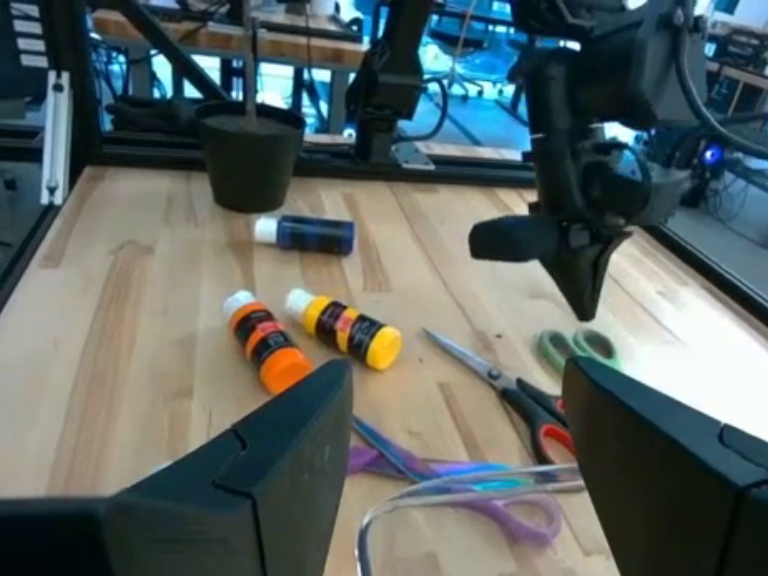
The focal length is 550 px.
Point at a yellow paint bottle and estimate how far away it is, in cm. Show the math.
Position in the image: (353, 332)
Edge pixels: (332, 345), (351, 308)
Span in pixels = √((351 - 332)² + (345 - 308)²) = 42 px
True span ≈ 3.2 cm
Depth = focal length × true span / span in pixels = 550 × 3.2 / 42 = 41.9 cm
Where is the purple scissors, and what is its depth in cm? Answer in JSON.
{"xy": [386, 458], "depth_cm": 34.9}
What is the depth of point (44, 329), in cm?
39.8
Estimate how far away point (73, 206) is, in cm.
55.8
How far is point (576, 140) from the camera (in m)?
0.39
